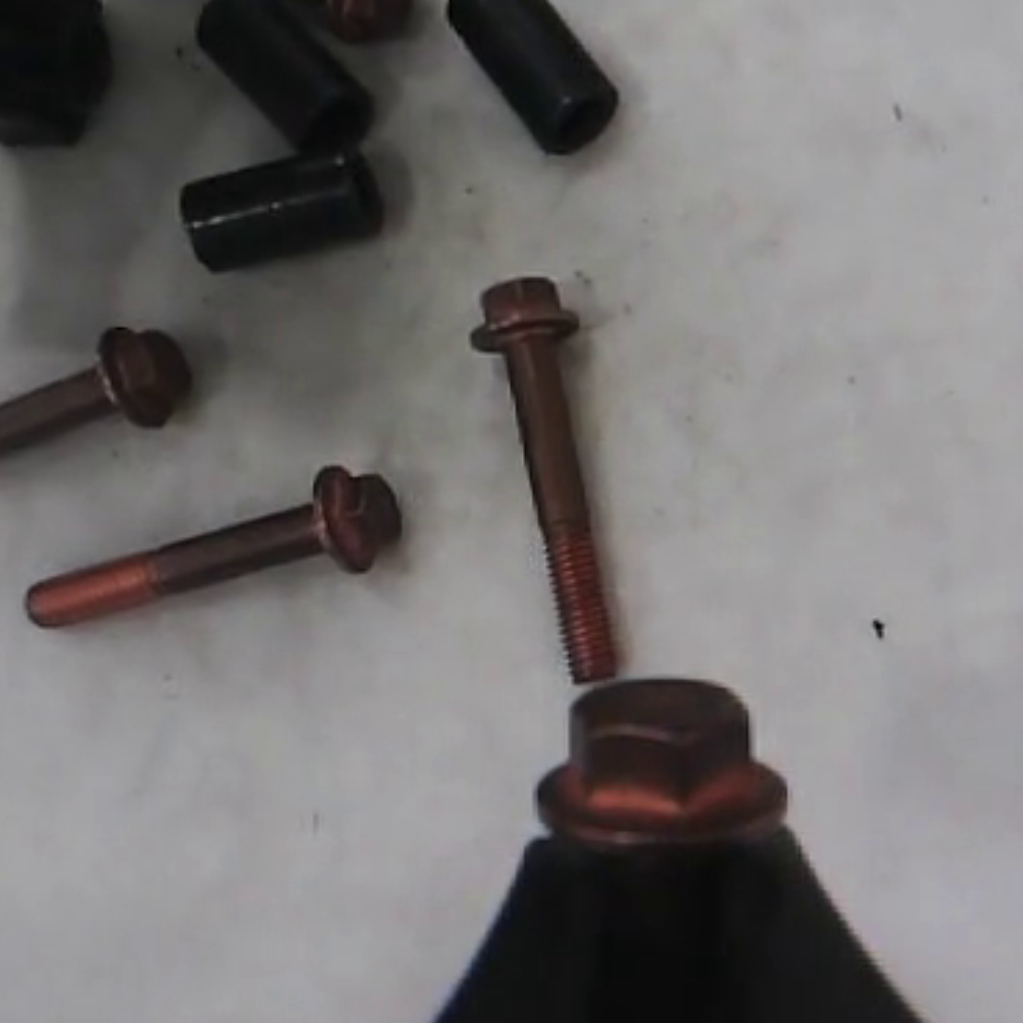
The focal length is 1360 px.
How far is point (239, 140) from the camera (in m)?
0.27
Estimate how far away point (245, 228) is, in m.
0.25
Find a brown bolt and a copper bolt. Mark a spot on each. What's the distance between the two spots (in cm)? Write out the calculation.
Brown bolt: pixel (142, 378), depth: about 25.0 cm
Copper bolt: pixel (522, 328), depth: about 24.3 cm
Offset in the image plane: about 7.1 cm
Depth offset = 25.0 - 24.3 = 0.7 cm
Total distance = sqrt(offset in the image plane^2 + depth offset^2) = sqrt(7.1^2 + 0.7^2) = 7.1 cm
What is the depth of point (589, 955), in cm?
9.4
